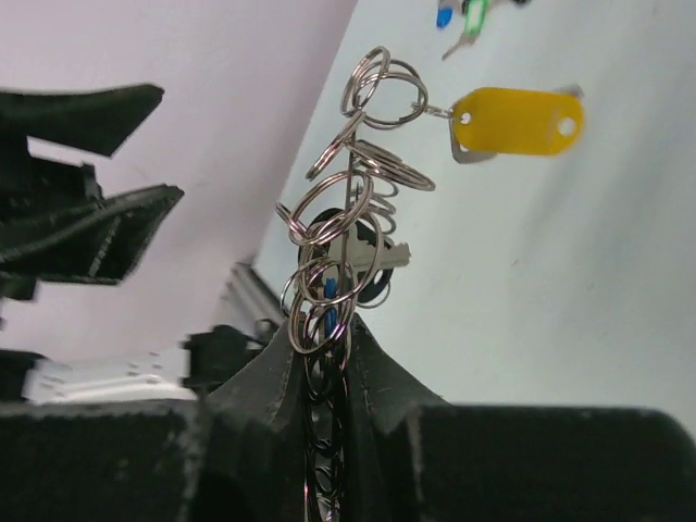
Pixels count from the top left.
Query: Which is closer to the camera if you compare point (133, 174) and point (425, 70)?
[A] point (133, 174) [B] point (425, 70)
Result: [B] point (425, 70)
Query: Is point (228, 431) nearer to the point the photo was taken from than point (125, 63)?
[A] No [B] Yes
Result: [B] Yes
Query: How far does the camera sit from point (290, 153)?
[A] 52.3 cm [B] 19.6 cm [C] 32.0 cm [D] 85.6 cm
Result: [D] 85.6 cm
Query: Point (150, 172) to point (228, 431), how far?
[A] 79.7 cm [B] 378.9 cm [C] 173.7 cm [D] 36.5 cm
Result: [A] 79.7 cm
Query: the camera and point (274, 145) more than 200 cm apart?
[A] No [B] Yes
Result: [A] No
Query: Distance between point (425, 70) and point (133, 174) please
[A] 47.9 cm [B] 75.3 cm
Result: [A] 47.9 cm
